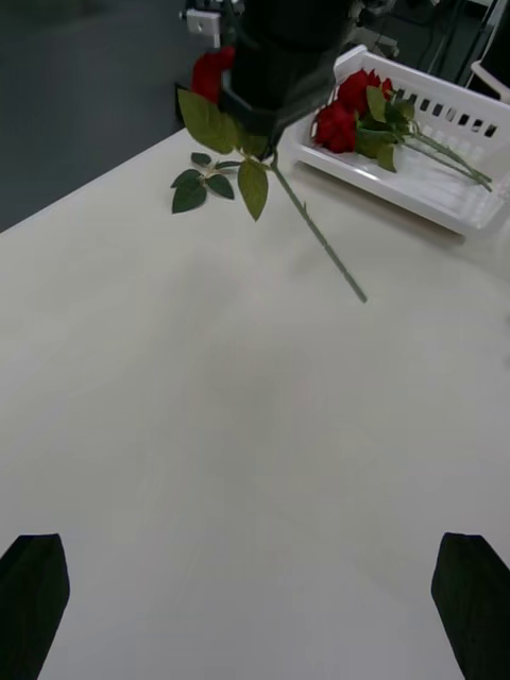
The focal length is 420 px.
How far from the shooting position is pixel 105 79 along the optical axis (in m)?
2.65

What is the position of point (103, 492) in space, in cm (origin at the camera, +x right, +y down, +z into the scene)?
(-12.7, 13.0, 35.4)

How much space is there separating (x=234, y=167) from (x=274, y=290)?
0.894 ft

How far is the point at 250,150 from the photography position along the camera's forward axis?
0.40 metres

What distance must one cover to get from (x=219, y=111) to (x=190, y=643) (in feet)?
1.45

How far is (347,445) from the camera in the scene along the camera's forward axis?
0.41 m

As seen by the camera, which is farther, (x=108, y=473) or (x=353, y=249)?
(x=353, y=249)

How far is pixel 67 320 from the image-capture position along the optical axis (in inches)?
17.91

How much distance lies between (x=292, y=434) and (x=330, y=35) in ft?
1.12

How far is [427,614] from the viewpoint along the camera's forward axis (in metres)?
0.33

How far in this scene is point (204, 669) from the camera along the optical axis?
0.957ft

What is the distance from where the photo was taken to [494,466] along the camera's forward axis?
41.6cm

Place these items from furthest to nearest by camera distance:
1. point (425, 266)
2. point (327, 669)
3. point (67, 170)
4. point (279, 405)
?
point (67, 170) > point (425, 266) > point (279, 405) > point (327, 669)

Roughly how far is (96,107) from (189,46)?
115.4cm

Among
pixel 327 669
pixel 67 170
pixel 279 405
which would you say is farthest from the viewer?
pixel 67 170

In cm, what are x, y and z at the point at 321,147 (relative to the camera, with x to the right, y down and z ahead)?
(12.2, -34.4, 73.7)

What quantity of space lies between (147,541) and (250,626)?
4.01 inches

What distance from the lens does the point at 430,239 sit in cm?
63.1

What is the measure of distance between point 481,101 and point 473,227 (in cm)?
28.3

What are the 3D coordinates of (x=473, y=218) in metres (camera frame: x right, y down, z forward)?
(0.354, -0.196, 0.665)

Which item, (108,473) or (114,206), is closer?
(108,473)

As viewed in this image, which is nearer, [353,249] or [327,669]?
[327,669]

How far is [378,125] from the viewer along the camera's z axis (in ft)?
2.32
